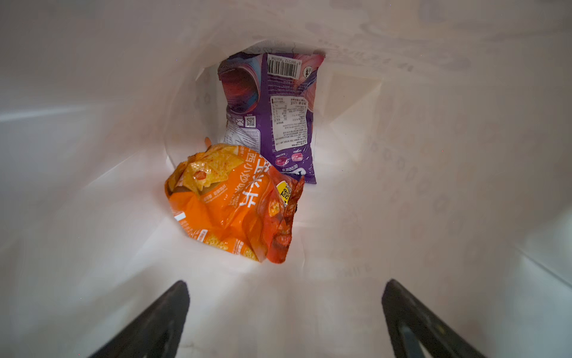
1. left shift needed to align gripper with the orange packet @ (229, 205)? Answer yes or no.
yes
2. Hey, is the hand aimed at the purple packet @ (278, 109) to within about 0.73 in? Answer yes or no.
no
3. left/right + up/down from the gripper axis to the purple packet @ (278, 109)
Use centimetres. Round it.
It's 1 cm left and 4 cm up in the gripper's frame.
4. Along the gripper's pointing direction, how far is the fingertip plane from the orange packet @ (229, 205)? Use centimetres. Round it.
9 cm or so.
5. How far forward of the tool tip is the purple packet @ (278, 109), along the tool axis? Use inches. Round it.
Estimated 7 in.
